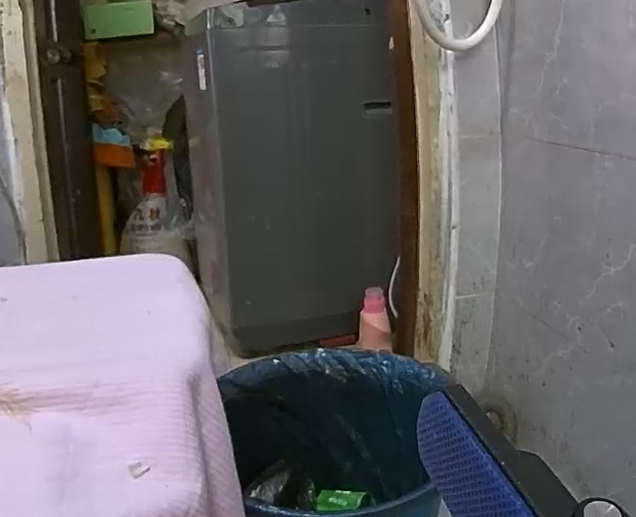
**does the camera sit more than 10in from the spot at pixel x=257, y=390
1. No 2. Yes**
2

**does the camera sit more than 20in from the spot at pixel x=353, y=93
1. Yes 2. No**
1

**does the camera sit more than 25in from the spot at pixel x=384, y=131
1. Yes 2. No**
1

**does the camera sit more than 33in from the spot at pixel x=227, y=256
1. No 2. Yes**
2

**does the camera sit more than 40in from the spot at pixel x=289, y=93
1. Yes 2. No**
1

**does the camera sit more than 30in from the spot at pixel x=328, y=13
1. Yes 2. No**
1

